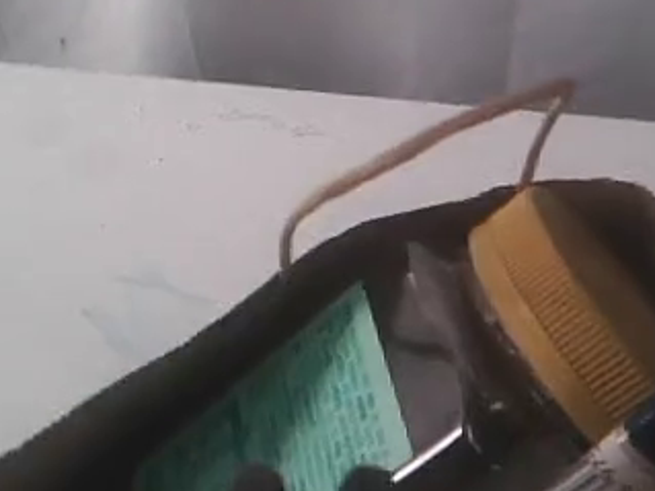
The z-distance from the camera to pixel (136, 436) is 28.2 cm.
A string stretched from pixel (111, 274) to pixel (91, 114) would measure 14.3 cm.
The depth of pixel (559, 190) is 26.8 cm.
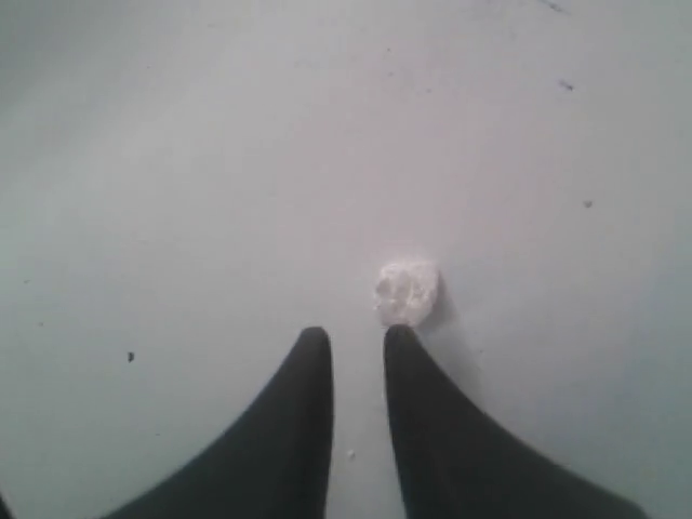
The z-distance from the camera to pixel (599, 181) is 16.4 cm.
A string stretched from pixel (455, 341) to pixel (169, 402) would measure 9.9 cm.
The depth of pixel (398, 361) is 10.5 cm.
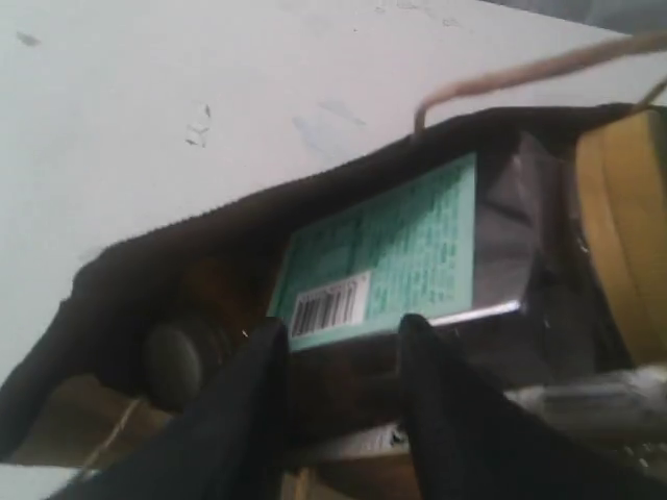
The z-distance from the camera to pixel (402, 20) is 56.1 cm.
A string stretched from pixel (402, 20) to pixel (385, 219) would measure 43.5 cm.
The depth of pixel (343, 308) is 18.4 cm.
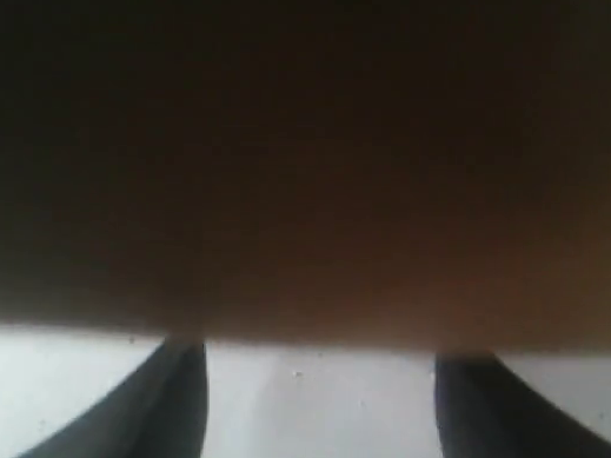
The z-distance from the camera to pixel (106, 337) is 15.6 cm.
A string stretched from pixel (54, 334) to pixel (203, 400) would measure 5.7 cm.
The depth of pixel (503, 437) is 8.2 cm.
